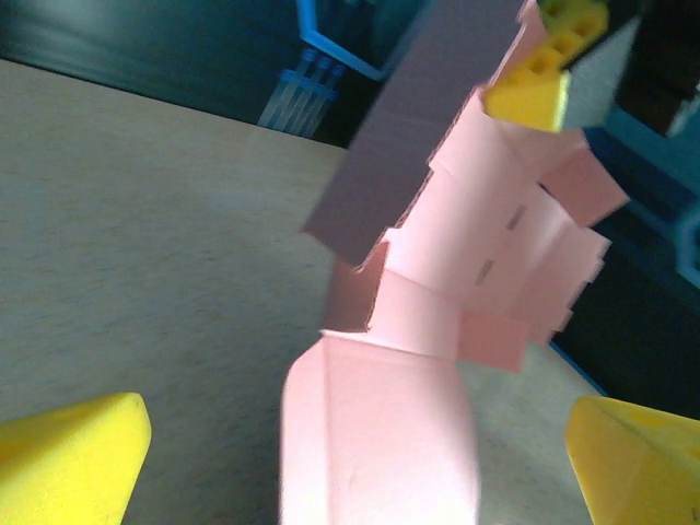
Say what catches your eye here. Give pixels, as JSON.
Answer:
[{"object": "curved pink panel", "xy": [376, 427]}]

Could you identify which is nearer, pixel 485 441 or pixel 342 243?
pixel 342 243

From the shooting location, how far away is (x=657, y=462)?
67mm

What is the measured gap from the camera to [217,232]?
368mm

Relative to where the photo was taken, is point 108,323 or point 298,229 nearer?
point 108,323

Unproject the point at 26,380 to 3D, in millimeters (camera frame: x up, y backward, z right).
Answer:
(-54, -191, -147)

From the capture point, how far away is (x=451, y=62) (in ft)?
0.50

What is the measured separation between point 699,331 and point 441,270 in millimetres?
576

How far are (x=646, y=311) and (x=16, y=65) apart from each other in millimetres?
844

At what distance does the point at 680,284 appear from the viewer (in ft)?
2.05

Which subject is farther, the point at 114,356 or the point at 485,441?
the point at 485,441

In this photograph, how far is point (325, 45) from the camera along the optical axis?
62.3 cm

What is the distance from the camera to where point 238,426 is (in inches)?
9.34

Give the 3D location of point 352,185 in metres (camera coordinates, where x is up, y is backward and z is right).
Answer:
(0.029, -0.160, 0.001)

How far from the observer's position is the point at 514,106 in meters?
0.21

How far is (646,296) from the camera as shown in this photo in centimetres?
65.0

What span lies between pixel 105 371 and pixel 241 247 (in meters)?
0.17

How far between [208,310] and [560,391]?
1.568ft
